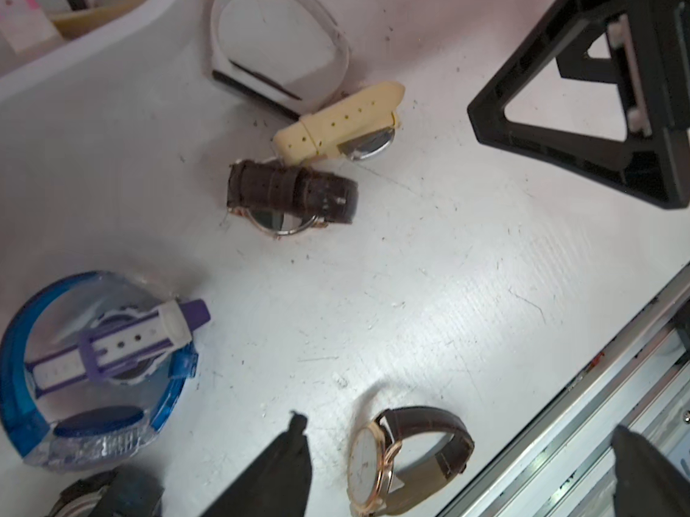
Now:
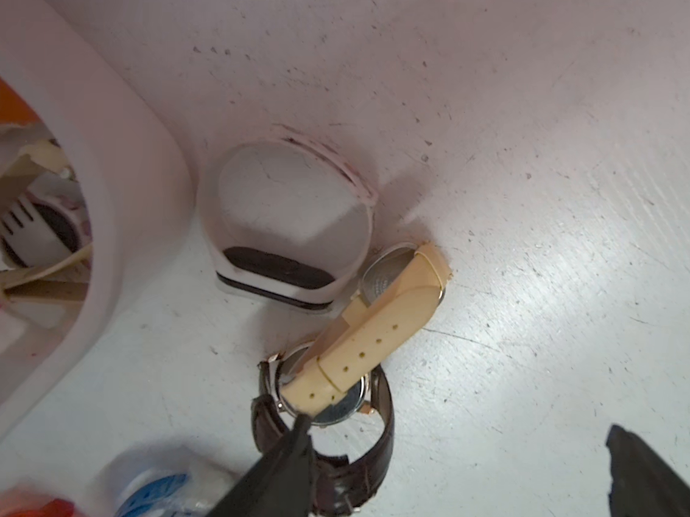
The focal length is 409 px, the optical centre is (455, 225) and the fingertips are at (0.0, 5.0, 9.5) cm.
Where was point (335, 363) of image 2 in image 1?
[324, 118]
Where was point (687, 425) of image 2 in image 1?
[560, 284]
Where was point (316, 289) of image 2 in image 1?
[299, 100]
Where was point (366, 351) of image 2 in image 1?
[350, 115]
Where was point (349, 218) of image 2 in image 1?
[325, 70]
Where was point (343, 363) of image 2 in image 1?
[331, 119]
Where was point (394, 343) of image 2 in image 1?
[370, 118]
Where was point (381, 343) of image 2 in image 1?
[362, 112]
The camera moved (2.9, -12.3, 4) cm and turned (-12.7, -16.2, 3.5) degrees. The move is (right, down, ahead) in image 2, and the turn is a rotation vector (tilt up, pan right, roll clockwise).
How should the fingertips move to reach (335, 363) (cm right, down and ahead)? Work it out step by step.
Match in image 1: (324, 118)
Lens distortion: small
Corrected for the turn = (324, 118) rotated by (12.7, 16.2, -3.5) degrees = (429, 27)
Shift in y = 27 - 363 = -336 px
Pixels from centre = 27 - 225 = -198 px
Depth = (focal length · move down - pixels from centre · move ahead) / shift = (409 · (-12.3) - (-198) · 4) / (-336) = (-5030.7 - (-792)) / (-336) = -4238.7 / (-336) = 12.6 cm
Right of the camera ≈ -3.7 cm
Down from the camera ≈ 4.0 cm
From the fingertips = (right, down, depth) - fingertips = (-3.7, 4.0, 12.6) - (0.0, 5.0, 9.5) = (-3.7, -1.0, 3.1) cm
Would the fingertips close on that exact spot? no
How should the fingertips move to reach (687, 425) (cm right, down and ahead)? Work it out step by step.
Match in image 1: (560, 284)
Lens distortion: small
Corrected for the turn = (560, 284) rotated by (12.7, 16.2, -3.5) degrees = (697, 183)
Shift in y = 183 - 425 = -242 px
Pixels from centre = 183 - 225 = -42 px
Depth = (focal length · move down - pixels from centre · move ahead) / shift = (409 · (-12.3) - (-42) · 4) / (-242) = (-5030.7 - (-168)) / (-242) = -4862.7 / (-242) = 20.1 cm
Right of the camera ≈ 11.4 cm
Down from the camera ≈ 9.3 cm
From the fingertips = (right, down, depth) - fingertips = (11.4, 9.3, 20.1) - (0.0, 5.0, 9.5) = (11.4, 4.3, 10.6) cm
Would the fingertips close on that exact spot? no
